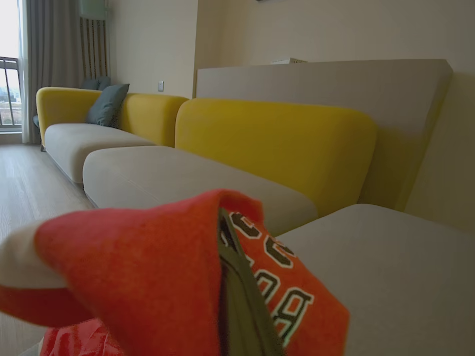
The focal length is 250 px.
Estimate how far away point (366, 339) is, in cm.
30.4
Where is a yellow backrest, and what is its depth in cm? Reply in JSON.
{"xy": [302, 144], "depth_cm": 101.7}
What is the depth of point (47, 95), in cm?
224.1
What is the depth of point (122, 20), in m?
2.866
